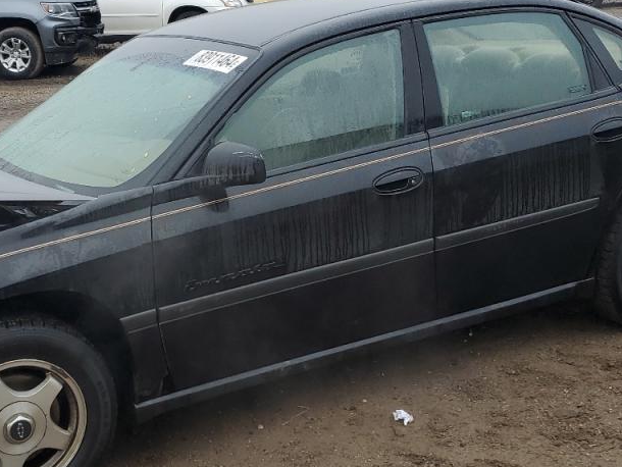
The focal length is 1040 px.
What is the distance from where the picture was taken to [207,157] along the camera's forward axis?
3662 millimetres

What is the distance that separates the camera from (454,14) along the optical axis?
14.8 ft

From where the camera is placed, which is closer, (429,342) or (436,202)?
(436,202)

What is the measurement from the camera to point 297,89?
160 inches

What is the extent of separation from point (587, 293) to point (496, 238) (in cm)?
72

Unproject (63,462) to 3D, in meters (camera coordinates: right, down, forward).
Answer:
(-0.87, 0.80, 3.57)

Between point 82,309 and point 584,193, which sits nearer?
point 82,309

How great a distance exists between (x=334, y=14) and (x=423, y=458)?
1827mm

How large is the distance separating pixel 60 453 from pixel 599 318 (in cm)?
281

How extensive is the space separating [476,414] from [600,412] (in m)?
0.49

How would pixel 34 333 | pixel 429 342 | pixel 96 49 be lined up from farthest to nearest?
pixel 96 49 > pixel 429 342 > pixel 34 333

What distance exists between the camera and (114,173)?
3805mm

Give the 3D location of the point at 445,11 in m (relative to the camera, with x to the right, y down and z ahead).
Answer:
(0.56, -0.94, 4.47)

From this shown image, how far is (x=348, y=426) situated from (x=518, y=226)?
3.62ft

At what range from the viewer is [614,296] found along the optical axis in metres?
4.85

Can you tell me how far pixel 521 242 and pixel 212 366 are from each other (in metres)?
1.49

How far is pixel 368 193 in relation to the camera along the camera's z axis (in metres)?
4.05

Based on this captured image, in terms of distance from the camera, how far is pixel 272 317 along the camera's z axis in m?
3.88

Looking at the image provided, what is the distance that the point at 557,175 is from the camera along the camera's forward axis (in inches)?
179

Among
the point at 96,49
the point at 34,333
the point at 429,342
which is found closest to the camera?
the point at 34,333

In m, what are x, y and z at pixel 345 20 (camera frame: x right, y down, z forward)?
(0.14, -0.87, 4.27)

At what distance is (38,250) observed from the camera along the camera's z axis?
3.42 metres

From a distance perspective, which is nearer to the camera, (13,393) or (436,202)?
(13,393)
